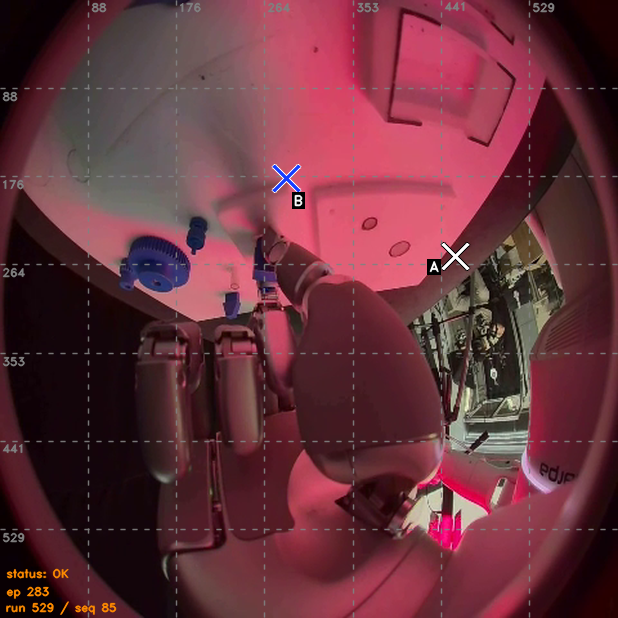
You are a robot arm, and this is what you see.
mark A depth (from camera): 183 mm.
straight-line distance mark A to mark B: 238 mm.
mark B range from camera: 95 mm.
